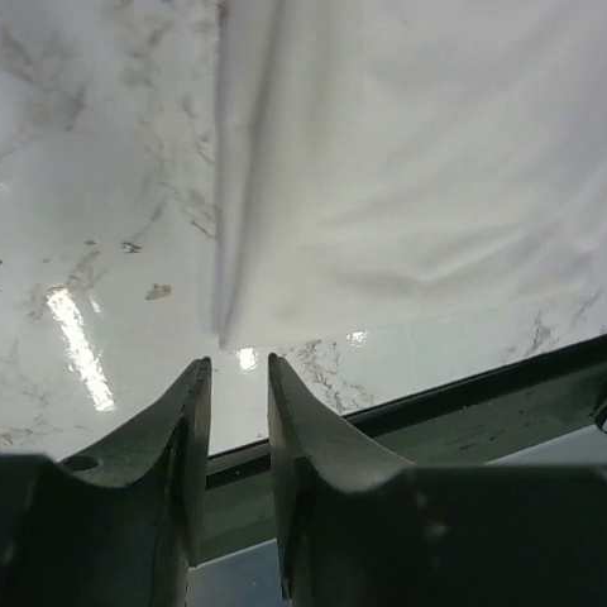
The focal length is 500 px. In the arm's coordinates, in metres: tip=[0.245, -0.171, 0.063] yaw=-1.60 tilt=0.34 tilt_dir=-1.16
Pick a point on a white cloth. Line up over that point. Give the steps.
White cloth: at (428, 158)
Where the gripper would land: (191, 256)
Gap right in the image ≈ 0.096 m
Gap up in the image ≈ 0.026 m
Image right, in the arm's axes = (cos(yaw), sin(yaw)) = (cos(-1.60), sin(-1.60)) = (-0.029, -1.000)
Image up, in the arm's axes = (-sin(yaw), cos(yaw)) = (1.000, -0.029)
Move = gap right × image right + gap up × image up = 0.096 × (-0.029, -1.000) + 0.026 × (1.000, -0.029) = (0.023, -0.097) m
Target = tip + move = (0.245, -0.171) + (0.023, -0.097) = (0.268, -0.268) m
Distance to move = √(0.023² + (-0.097)²) = 0.100 m
Lined up before moving (within 0.02 m)? 0.100 ≥ 0.02, so no
